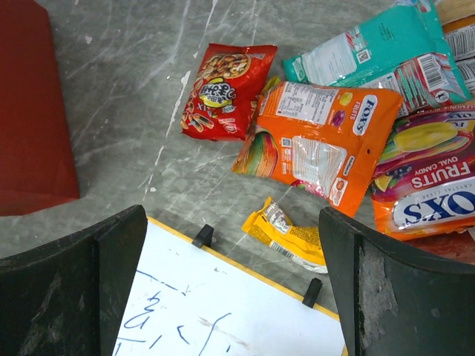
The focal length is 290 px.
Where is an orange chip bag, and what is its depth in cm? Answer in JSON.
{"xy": [317, 140], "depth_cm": 30.6}
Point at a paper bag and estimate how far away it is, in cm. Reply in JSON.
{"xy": [38, 179], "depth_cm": 35.9}
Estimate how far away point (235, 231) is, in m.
0.386
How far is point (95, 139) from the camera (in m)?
0.435
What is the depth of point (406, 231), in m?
0.258
